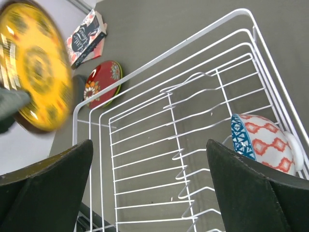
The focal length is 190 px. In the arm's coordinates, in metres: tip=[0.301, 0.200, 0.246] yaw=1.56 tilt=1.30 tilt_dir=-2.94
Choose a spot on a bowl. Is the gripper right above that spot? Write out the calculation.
Bowl: pixel (262, 142)
Going straight down, the gripper lands at: (230, 167)
Offset right in the image ≈ 0.068 m
Offset up in the image ≈ 0.012 m
Image right, in the arm's axes = (cos(yaw), sin(yaw)) = (cos(1.56), sin(1.56)) = (0.011, 1.000)
Image up, in the arm's axes = (-sin(yaw), cos(yaw)) = (-1.000, 0.011)
Move = offset right × image right + offset up × image up = 0.068 × (0.011, 1.000) + 0.012 × (-1.000, 0.011) = (-0.011, 0.068) m
Goal = tip + move = (0.301, 0.200) + (-0.011, 0.068) = (0.290, 0.268) m
Length of the move = √((-0.011)² + 0.068²) = 0.069 m
Lined up (within 0.02 m)? 0.069 ≥ 0.02, so no
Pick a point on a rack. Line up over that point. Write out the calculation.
Rack: pixel (169, 111)
Going straight down, the gripper lands at: (230, 167)
Offset right in the image ≈ -0.116 m
Offset up in the image ≈ 0.130 m
Image right, in the arm's axes = (cos(yaw), sin(yaw)) = (cos(1.56), sin(1.56)) = (0.011, 1.000)
Image up, in the arm's axes = (-sin(yaw), cos(yaw)) = (-1.000, 0.011)
Move = offset right × image right + offset up × image up = -0.116 × (0.011, 1.000) + 0.130 × (-1.000, 0.011) = (-0.131, -0.115) m
Goal = tip + move = (0.301, 0.200) + (-0.131, -0.115) = (0.170, 0.085) m
Length of the move = √((-0.131)² + (-0.115)²) = 0.174 m
Lined up to begin with (within 0.02 m)? 0.174 ≥ 0.02, so no
